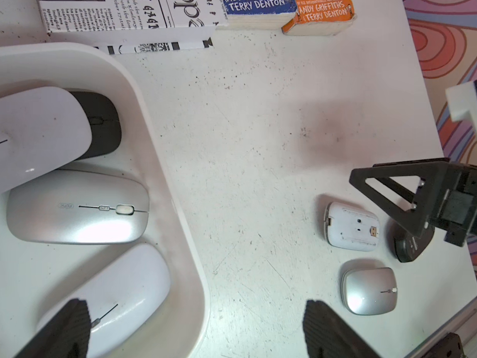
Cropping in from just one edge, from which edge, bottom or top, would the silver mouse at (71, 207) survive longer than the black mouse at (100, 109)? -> Top.
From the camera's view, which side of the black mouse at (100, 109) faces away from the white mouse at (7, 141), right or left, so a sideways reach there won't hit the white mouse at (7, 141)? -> Right.
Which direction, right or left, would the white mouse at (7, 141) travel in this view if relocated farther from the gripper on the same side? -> Left.
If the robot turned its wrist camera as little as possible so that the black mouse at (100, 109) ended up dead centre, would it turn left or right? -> Left.
